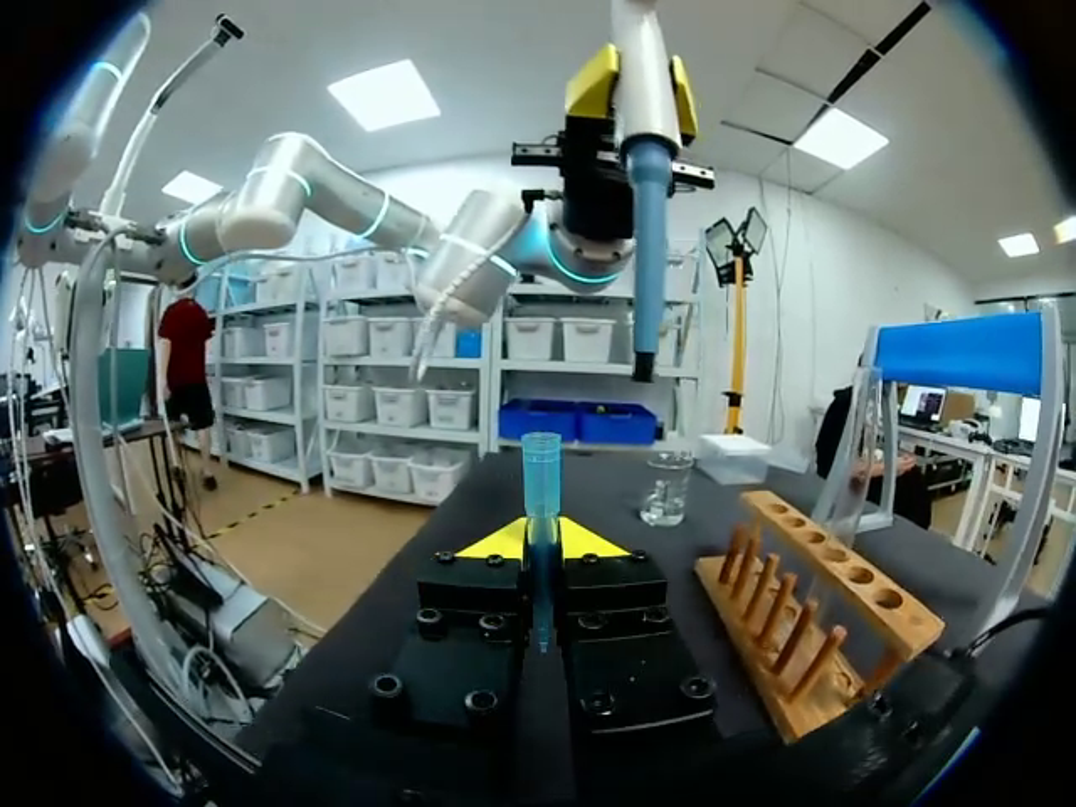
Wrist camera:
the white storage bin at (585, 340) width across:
25.4 centimetres
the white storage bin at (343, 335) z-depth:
190.6 centimetres
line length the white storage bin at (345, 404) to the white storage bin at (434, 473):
73.2 centimetres
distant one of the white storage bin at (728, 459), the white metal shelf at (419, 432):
the white metal shelf
